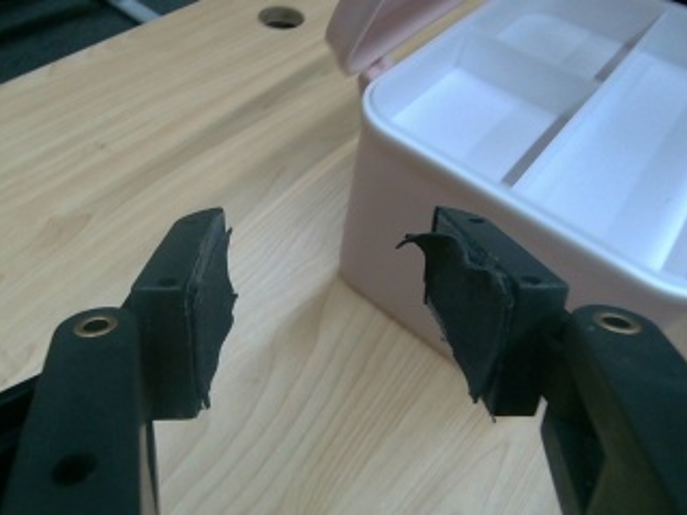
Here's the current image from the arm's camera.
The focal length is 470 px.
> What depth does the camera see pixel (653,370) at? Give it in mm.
67 millimeters
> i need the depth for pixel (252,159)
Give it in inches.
14.3 inches
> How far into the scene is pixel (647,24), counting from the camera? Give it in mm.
303 millimeters
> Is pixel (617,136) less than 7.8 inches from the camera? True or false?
false
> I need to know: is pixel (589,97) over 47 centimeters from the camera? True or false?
false
